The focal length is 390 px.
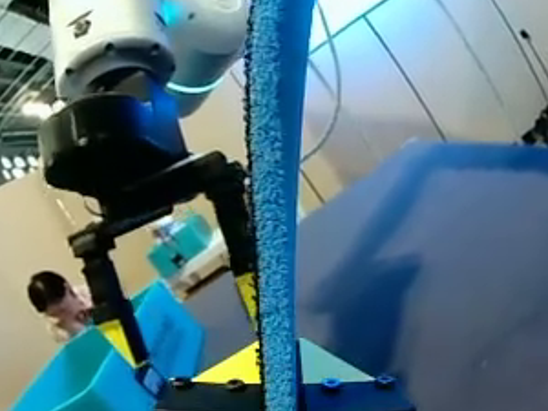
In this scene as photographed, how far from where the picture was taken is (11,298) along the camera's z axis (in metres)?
1.875

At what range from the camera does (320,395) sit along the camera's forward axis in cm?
8.1

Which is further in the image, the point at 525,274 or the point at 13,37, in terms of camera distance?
the point at 13,37

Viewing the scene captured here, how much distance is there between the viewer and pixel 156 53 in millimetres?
252

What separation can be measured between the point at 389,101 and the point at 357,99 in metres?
0.189

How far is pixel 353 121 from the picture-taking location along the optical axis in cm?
209.2

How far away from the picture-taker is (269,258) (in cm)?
6.3

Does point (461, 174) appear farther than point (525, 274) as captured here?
Yes

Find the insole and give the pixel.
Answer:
(285,112)

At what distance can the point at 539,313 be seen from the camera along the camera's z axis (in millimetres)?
256

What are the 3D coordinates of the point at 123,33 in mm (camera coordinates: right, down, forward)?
(-104, -116, 232)

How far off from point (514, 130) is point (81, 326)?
2.581 m

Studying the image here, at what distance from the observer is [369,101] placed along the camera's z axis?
2051mm

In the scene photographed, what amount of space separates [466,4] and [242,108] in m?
1.488

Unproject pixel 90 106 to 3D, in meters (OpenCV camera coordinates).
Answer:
(-0.095, -0.050, 0.179)

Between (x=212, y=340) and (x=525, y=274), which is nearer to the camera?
(x=525, y=274)

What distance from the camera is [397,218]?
0.627 m

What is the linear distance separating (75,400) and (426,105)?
2.152 metres
